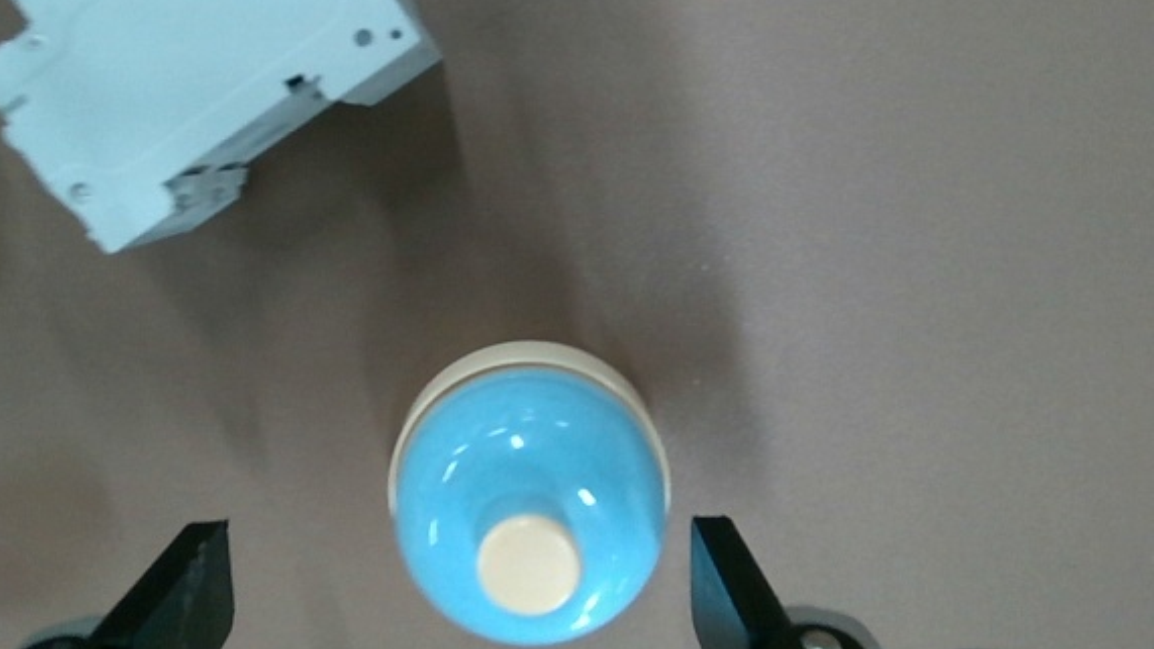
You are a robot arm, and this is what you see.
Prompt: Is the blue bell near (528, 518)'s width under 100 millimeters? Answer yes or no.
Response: Yes

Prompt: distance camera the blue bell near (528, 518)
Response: 0.149 meters

